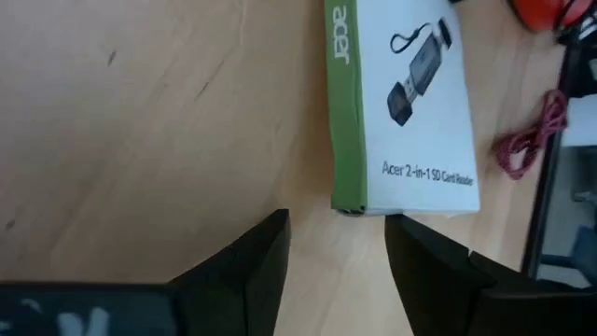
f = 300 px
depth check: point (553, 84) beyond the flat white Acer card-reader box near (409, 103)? Yes.
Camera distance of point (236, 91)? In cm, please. Approximately 10.2 centimeters.
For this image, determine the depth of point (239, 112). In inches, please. Approximately 4.0 inches.
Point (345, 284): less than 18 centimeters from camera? Yes.
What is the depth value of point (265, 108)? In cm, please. Approximately 10.8 centimeters.
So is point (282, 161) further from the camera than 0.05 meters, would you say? Yes.
